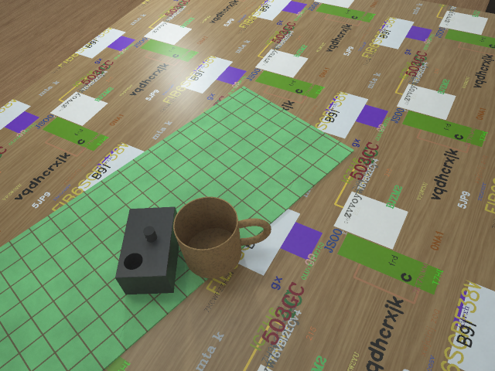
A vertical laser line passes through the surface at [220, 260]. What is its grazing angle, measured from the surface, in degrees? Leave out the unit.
1
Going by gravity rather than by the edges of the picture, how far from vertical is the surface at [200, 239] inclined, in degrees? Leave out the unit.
90
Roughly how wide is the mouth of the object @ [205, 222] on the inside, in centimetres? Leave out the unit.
7.8
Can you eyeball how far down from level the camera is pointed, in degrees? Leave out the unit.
50
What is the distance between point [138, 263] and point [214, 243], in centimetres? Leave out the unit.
10.5
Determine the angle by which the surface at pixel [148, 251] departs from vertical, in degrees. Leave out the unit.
90
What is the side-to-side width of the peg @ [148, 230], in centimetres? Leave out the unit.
1.4
